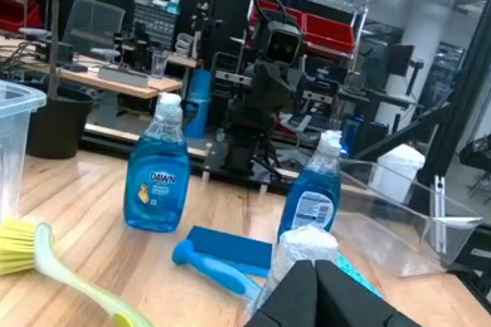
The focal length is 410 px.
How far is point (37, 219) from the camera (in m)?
0.46
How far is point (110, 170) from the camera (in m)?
0.67
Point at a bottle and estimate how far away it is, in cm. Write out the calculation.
Position in the image: (156, 182)
Edges: (150, 229), (170, 93)
Apparent span = √((170 - 150)² + (229 - 93)²) = 137 px
Physical span ≈ 16.5 cm
Depth = focal length × physical span / apparent span = 410 × 16.5 / 137 = 49.4 cm
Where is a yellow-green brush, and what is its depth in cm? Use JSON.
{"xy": [25, 253], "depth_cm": 36.1}
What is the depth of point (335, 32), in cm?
441.6
